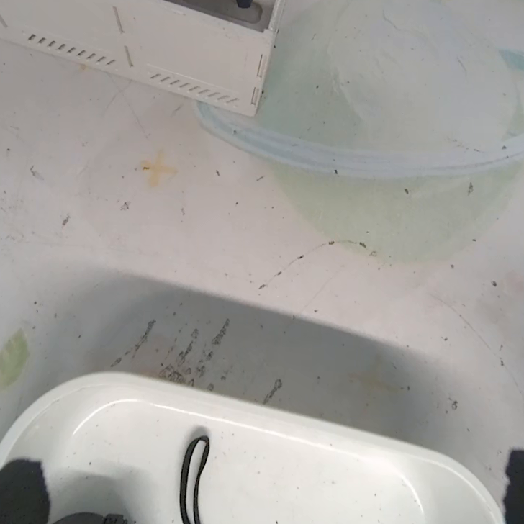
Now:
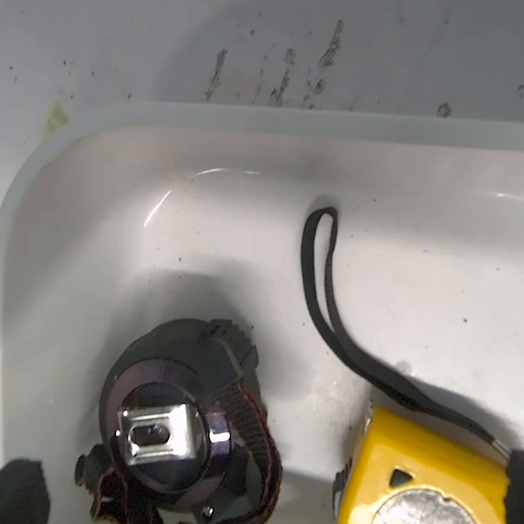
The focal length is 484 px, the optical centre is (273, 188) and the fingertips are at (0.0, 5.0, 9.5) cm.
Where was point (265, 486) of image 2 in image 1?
out of view
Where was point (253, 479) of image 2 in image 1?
out of view
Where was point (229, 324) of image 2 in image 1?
[122, 518]
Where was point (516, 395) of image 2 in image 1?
out of view
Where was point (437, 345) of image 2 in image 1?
out of view
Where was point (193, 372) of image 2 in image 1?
out of view
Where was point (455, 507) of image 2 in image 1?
out of view
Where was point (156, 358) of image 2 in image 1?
out of view
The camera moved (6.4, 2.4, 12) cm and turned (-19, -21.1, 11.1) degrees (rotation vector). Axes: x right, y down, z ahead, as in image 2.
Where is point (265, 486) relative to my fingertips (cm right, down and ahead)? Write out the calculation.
Match in image 1: out of view, so can't triangulate
Estimated depth: about 15.5 cm
Right of the camera: about -0.2 cm
Down from the camera: about 8.9 cm
Offset = (right, down, depth) - fingertips = (-0.2, 8.9, 15.5) - (0.0, 5.0, 9.5) = (-0.2, 3.9, 6.0) cm
If I closed now, would that point be between the fingertips? no
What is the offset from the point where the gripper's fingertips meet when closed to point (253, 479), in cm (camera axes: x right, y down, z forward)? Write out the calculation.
Match in image 1: out of view, so can't triangulate
Estimated depth: about 16.5 cm
Right of the camera: about -0.7 cm
Down from the camera: about 9.2 cm
Offset = (right, down, depth) - fingertips = (-0.7, 9.2, 16.5) - (0.0, 5.0, 9.5) = (-0.7, 4.2, 7.0) cm
If I closed now, would that point be between the fingertips? no
